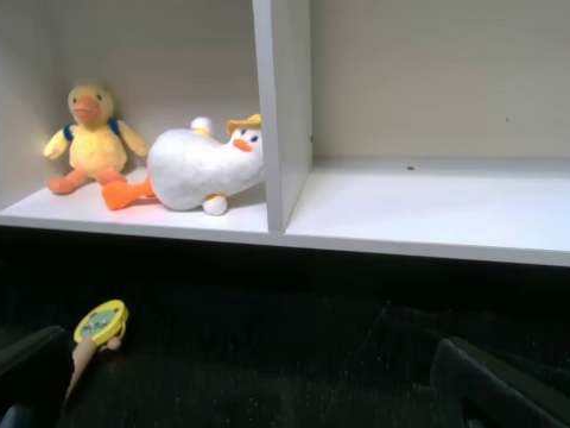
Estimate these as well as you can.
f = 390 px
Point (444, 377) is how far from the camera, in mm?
It's roughly 97 mm from the lens.

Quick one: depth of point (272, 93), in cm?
It's 27.2 cm away.

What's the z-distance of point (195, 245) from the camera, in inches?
18.7 in from the camera.

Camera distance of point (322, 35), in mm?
Around 429 mm.

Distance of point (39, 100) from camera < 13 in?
no

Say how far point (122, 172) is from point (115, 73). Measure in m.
Looks like 0.127 m.

